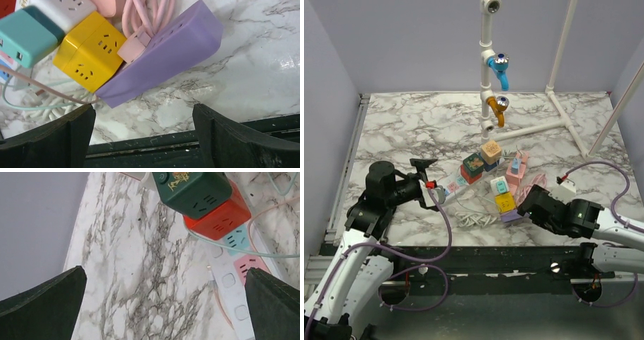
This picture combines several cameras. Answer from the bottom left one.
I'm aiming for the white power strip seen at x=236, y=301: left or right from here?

Right

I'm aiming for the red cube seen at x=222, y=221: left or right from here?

Right

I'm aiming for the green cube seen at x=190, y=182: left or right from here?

Right

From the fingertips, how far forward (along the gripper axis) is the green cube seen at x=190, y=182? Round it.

12 centimetres

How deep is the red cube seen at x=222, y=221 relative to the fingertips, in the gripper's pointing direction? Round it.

14 centimetres

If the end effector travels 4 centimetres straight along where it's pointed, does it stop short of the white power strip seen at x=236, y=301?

Yes

